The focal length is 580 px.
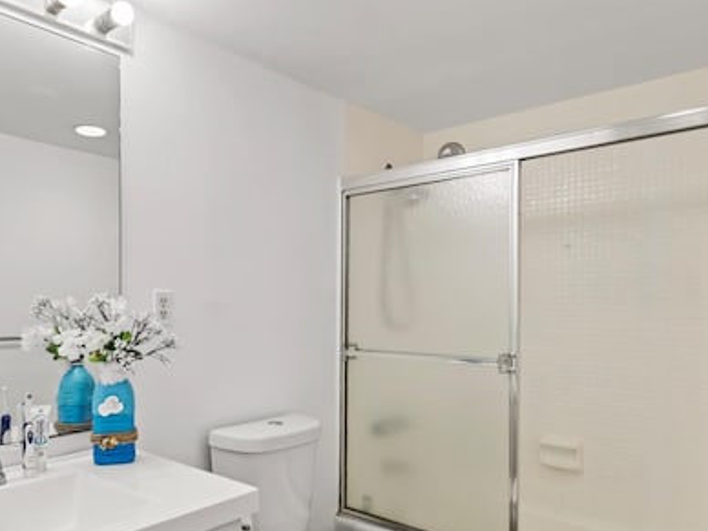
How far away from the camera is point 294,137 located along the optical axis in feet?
7.85

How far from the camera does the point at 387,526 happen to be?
7.92ft

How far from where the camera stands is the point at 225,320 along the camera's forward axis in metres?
2.03

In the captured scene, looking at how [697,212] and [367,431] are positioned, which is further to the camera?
[367,431]

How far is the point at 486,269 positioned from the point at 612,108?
999mm

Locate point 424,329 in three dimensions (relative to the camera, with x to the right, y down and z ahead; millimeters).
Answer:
(274, 266, 2430)

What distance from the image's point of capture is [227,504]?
1.27m

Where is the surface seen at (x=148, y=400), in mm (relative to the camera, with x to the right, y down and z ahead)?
(-654, 429, 1734)

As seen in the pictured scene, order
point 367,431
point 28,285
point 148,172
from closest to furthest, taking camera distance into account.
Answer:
point 28,285
point 148,172
point 367,431

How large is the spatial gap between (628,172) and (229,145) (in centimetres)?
139

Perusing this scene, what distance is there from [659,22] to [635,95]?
0.57 m

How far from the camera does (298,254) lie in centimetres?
240

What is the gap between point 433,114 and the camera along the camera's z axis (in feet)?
9.49

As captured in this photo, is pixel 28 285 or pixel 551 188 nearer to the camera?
pixel 28 285

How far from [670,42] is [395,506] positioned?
2.01 meters

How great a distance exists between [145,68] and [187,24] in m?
0.22

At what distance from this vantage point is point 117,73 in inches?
68.1

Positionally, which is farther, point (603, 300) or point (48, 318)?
point (603, 300)

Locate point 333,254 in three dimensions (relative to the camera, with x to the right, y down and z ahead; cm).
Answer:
(-11, -5, 261)

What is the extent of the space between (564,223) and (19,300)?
188 centimetres

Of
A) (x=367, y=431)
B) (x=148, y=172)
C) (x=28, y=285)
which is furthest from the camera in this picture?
(x=367, y=431)

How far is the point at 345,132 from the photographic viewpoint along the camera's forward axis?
8.76 ft

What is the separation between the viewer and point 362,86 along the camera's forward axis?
2.50 meters
